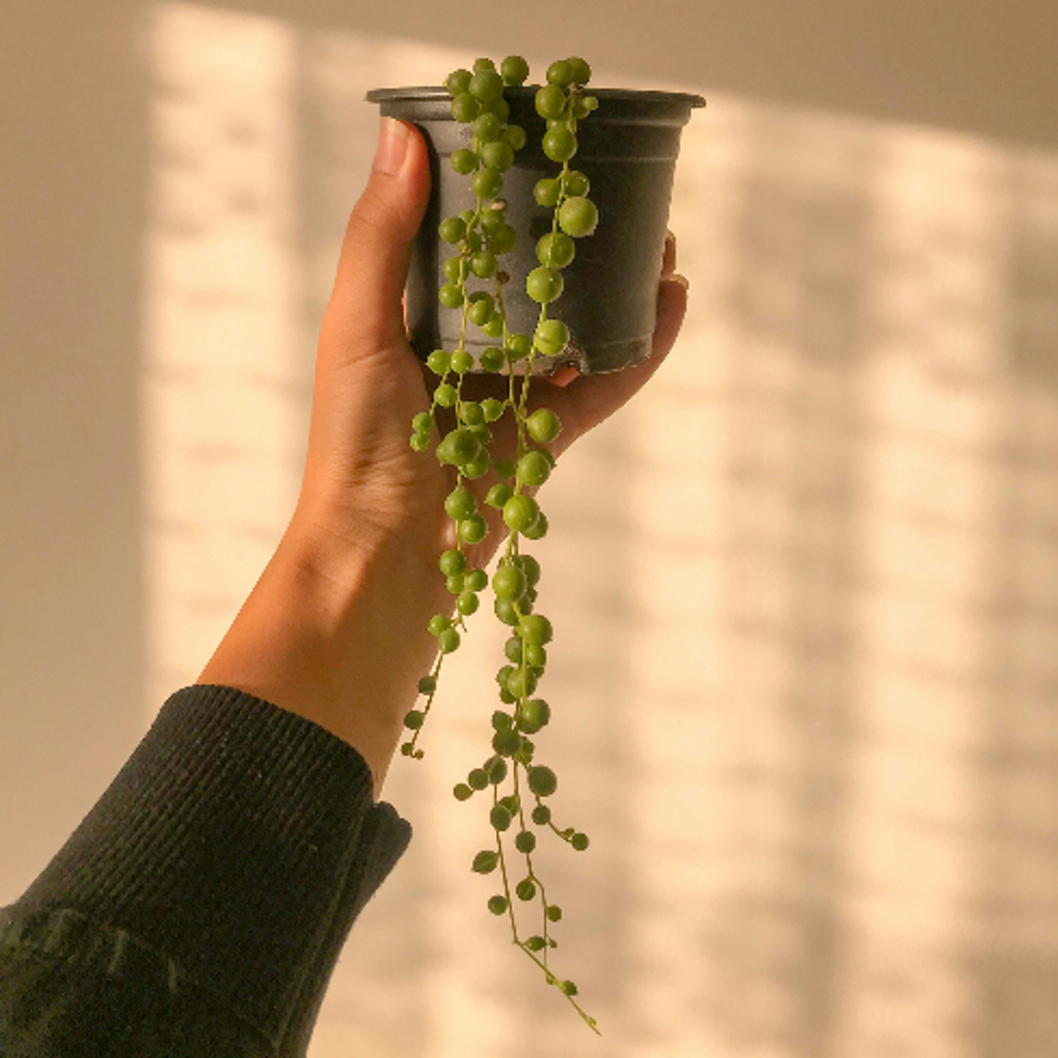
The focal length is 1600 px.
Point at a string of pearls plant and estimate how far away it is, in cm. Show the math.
Position in the image: (523, 471)
Opposite edges: (514, 57), (549, 981)
Apparent size = sqrt((549 - 514)**2 + (981 - 57)**2) = 925 px
Actual size ~ 25.6 cm
Distance from the camera = focal length * actual size / apparent size = 1600 * 25.6 / 925 = 44.3 cm
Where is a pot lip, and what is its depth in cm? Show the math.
Position in the image: (534, 89)
Opposite edges: (370, 93), (702, 98)
Apparent size = sqrt((702 - 370)**2 + (98 - 93)**2) = 332 px
Actual size ~ 9.6 cm
Distance from the camera = focal length * actual size / apparent size = 1600 * 9.6 / 332 = 46.3 cm
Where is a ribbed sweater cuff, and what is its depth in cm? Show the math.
Position in the image: (229, 849)
Opposite edges: (18, 901), (407, 823)
Apparent size = sqrt((407 - 18)**2 + (901 - 823)**2) = 397 px
Actual size ~ 11.5 cm
Distance from the camera = focal length * actual size / apparent size = 1600 * 11.5 / 397 = 46.3 cm
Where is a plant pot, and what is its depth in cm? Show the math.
Position in the image: (601, 258)
Opposite edges: (407, 301), (704, 102)
Apparent size = sqrt((704 - 407)**2 + (301 - 102)**2) = 358 px
Actual size ~ 10.6 cm
Distance from the camera = focal length * actual size / apparent size = 1600 * 10.6 / 358 = 47.4 cm
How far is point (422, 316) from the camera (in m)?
0.496
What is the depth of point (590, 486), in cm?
65.9
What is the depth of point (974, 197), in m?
0.612
